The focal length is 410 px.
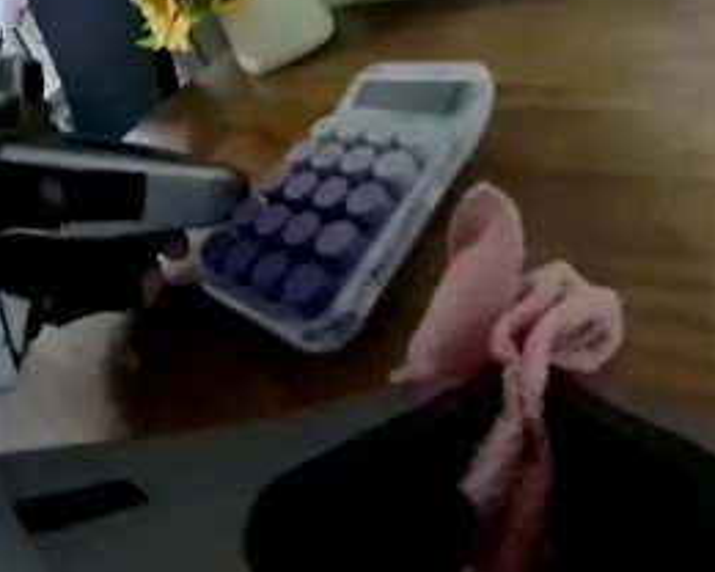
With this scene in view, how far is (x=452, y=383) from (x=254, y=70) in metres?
0.380

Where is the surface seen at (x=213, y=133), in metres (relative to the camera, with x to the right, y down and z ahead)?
(-0.127, -0.120, 0.352)

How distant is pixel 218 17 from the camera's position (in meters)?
0.349

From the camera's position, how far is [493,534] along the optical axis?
4.42 inches

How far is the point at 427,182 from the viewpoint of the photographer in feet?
0.543

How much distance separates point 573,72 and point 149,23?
0.404m

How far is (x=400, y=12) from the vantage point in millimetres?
354

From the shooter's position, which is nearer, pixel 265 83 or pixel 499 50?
pixel 499 50

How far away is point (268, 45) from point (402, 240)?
0.994 ft

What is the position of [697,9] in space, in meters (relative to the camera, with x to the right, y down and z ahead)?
(0.222, -0.184, 0.173)

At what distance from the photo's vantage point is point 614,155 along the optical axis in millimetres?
154

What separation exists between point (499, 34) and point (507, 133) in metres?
0.124

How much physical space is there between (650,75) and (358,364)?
209 mm

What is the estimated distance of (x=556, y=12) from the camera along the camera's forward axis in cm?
24.3

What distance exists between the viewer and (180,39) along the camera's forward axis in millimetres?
353

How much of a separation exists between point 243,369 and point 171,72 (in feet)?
1.861

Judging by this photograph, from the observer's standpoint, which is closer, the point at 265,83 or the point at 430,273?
the point at 430,273

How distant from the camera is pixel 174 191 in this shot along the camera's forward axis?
17.4 centimetres

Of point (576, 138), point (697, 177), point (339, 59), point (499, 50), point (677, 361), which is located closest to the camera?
point (677, 361)

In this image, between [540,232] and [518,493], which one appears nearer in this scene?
[518,493]

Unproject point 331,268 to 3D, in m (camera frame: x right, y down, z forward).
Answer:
(-0.009, -0.006, 0.160)

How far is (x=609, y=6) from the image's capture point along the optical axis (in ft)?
0.715

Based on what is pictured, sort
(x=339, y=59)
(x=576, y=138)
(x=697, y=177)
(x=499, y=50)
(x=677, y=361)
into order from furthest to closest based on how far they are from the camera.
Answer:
(x=339, y=59)
(x=499, y=50)
(x=576, y=138)
(x=697, y=177)
(x=677, y=361)
